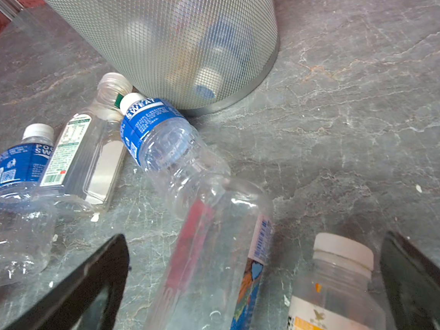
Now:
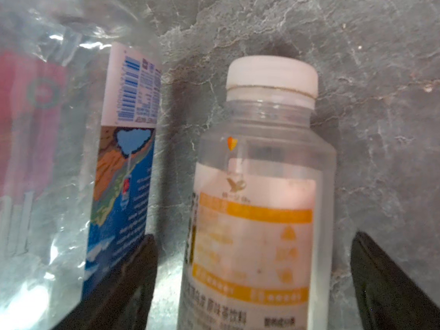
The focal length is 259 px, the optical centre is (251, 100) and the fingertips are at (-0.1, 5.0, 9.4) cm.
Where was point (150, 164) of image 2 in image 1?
[257, 290]
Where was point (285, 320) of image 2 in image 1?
out of view
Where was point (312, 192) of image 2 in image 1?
out of view
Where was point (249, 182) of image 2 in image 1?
[327, 315]
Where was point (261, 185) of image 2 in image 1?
[334, 319]
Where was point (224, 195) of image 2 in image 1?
[311, 320]
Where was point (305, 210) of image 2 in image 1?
out of view
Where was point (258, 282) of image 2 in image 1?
out of view
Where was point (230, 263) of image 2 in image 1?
out of view
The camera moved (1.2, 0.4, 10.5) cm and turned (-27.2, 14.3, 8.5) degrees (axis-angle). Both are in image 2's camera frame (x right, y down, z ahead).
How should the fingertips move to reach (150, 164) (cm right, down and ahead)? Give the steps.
Match in image 1: (257, 290)
Lens distortion: small
With the camera's turn undone = (257, 290) rotated by (27.2, -14.3, -8.5) degrees = (211, 145)
Parallax in x = 211 - 150 = 61 px
Pixels from centre = 211 - 251 = -40 px
Depth = (focal length * move right - pixels from centre * move ahead) / parallax = (259 * 1.2 - (-40) * 10.5) / 61 = (310.8 - (-420)) / 61 = 730.8 / 61 = 12.0 cm
Right of the camera ≈ -4.7 cm
Down from the camera ≈ 2.7 cm
From the fingertips = (right, down, depth) - fingertips = (-4.7, 2.7, 12.0) - (-0.1, 5.0, 9.4) = (-4.6, -2.3, 2.6) cm
Between the fingers? no
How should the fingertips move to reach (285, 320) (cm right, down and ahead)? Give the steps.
Match in image 1: out of view, so can't triangulate
Estimated depth ≈ 8.1 cm
Right of the camera ≈ 1.1 cm
Down from the camera ≈ 6.4 cm
From the fingertips = (right, down, depth) - fingertips = (1.1, 6.4, 8.1) - (-0.1, 5.0, 9.4) = (1.2, 1.4, -1.3) cm
Between the fingers? yes
